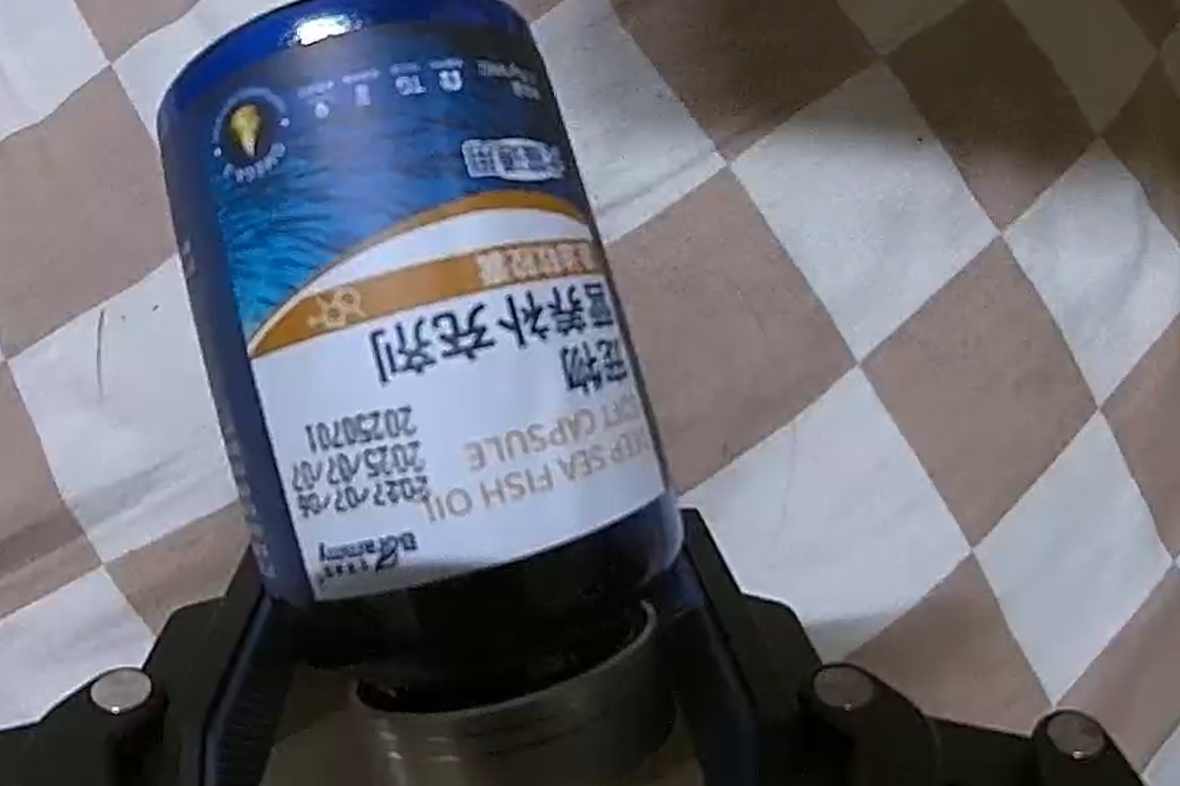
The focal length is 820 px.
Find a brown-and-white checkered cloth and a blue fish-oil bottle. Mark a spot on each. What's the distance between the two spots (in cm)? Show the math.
Brown-and-white checkered cloth: at (1038, 192), depth ≈ 12.6 cm
Blue fish-oil bottle: at (442, 444), depth ≈ 8.4 cm
Gap in the image plane ≈ 11.6 cm
Depth gap = 12.6 - 8.4 = 4.2 cm
Total distance = sqrt(gap in the image plane^2 + depth gap^2) = sqrt(11.6^2 + 4.2^2) = 12.3 cm
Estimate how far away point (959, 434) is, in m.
0.119
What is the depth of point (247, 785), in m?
0.077
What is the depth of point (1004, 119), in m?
0.128
